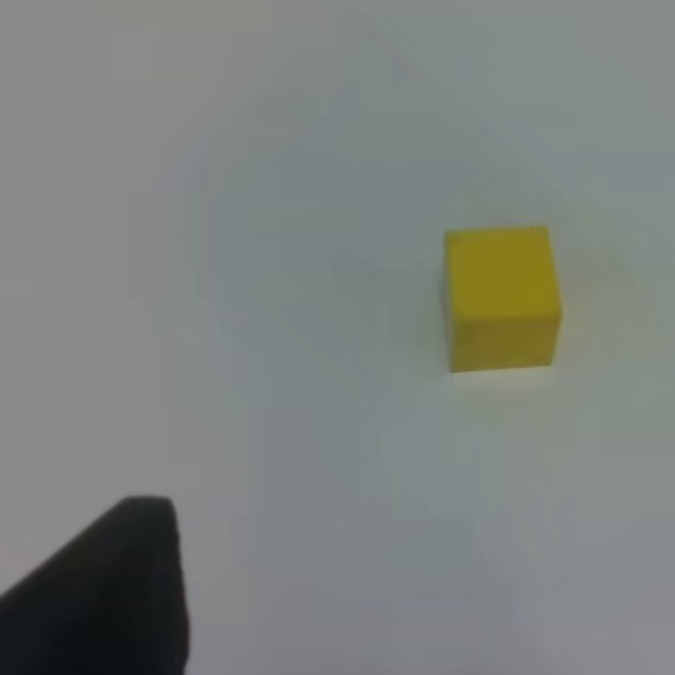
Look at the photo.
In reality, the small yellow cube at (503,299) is 4 cm wide.
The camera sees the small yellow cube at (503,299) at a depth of 36 cm.
